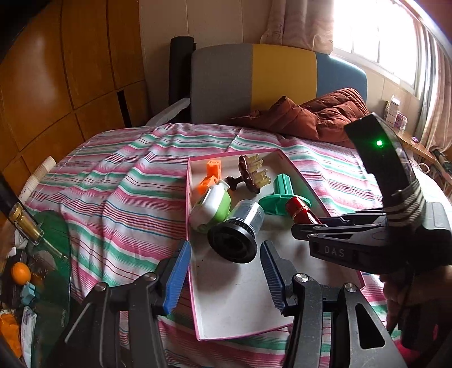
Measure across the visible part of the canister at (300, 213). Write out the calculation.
True span ≈ 2.6 cm
Edges: (292, 220), (309, 207)
Span in the image = sqrt((309 - 292)^2 + (220 - 207)^2) = 21 px
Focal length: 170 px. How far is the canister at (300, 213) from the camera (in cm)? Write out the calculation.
Depth = focal length * true span / span in the image = 170 * 2.6 / 21 = 21.0 cm
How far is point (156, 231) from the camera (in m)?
0.243
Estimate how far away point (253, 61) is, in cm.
74.8
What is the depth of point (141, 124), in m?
1.183
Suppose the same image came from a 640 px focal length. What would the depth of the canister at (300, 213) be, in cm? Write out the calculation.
Depth = focal length * true span / span in the image = 640 * 2.6 / 21 = 79.2 cm
